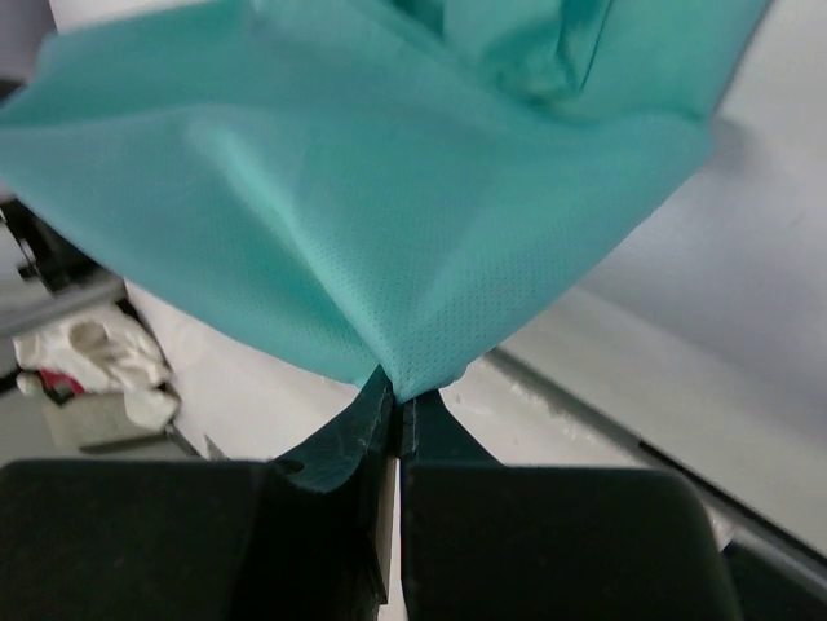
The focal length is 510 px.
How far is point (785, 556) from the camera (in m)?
0.246
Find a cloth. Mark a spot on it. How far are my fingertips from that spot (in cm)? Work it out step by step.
Where the fingertips would meet: at (405, 372), depth ≈ 14.9 cm
Cloth: at (363, 184), depth ≈ 17.1 cm
Forward = object depth - fingertip depth = 17.1 - 14.9 = 2.2 cm
Right of the fingertips ≈ -1.5 cm
Down from the fingertips ≈ -6.0 cm
Distance = √(forward² + right² + down²) = √(2.2² + (-1.5)² + (-6.0)²) = 6.6 cm
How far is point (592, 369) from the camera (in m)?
0.276
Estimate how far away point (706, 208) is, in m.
0.205
